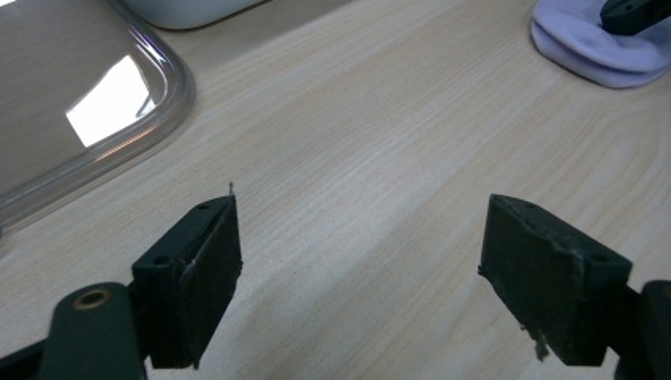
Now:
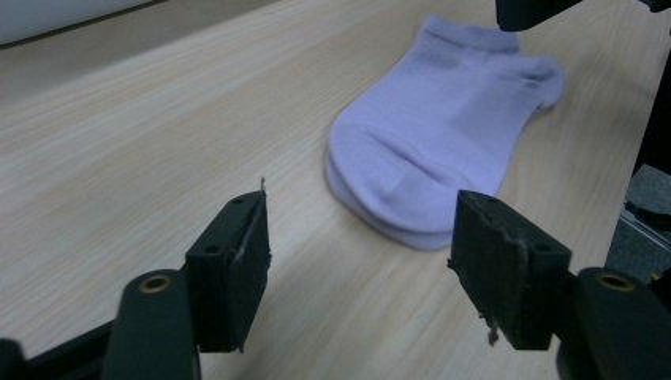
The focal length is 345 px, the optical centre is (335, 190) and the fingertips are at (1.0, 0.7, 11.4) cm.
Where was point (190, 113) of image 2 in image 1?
[345, 72]
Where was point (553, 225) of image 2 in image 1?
out of view
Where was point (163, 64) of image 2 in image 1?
[319, 33]
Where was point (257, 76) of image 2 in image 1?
[395, 42]
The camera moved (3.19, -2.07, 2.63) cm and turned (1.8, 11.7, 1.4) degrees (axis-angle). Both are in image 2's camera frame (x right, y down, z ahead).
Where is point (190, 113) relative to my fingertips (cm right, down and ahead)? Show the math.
In image 1: (345, 72)
Lens distortion: small
With the camera's turn undone = (345, 72) rotated by (-1.8, -11.7, -1.4) degrees = (271, 83)
Shift in x = 271 - 190 = 81 px
Pixels from centre = 271 - 335 = -64 px
Depth = (focal length * move right - pixels from centre * move ahead) / shift = (345 * 3.19 - (-64) * 2.63) / 81 = (1100.55 - (-168.32)) / 81 = 1268.87 / 81 = 15.7 cm
Right of the camera = (x - centre x) * depth / focal length = (190 - 335) * 15.7 / 345 = -6.6 cm
Down from the camera = (y - centre y) * depth / focal length = (113 - 190) * 15.7 / 345 = -3.5 cm
From the fingertips = (right, down, depth) - fingertips = (-6.6, -3.5, 15.7) - (1.0, 0.7, 11.4) = (-7.6, -4.2, 4.3) cm
Between the fingers? no
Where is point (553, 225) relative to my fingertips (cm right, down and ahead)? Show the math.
In image 1: out of view, so can't triangulate
Estimated depth: about 17.3 cm
Right of the camera = (x - centre x) * depth / focal length = (553 - 335) * 17.3 / 345 = 10.9 cm
Down from the camera = (y - centre y) * depth / focal length = (225 - 190) * 17.3 / 345 = 1.8 cm
From the fingertips = (right, down, depth) - fingertips = (10.9, 1.8, 17.3) - (1.0, 0.7, 11.4) = (9.9, 1.1, 5.9) cm
Between the fingers? no
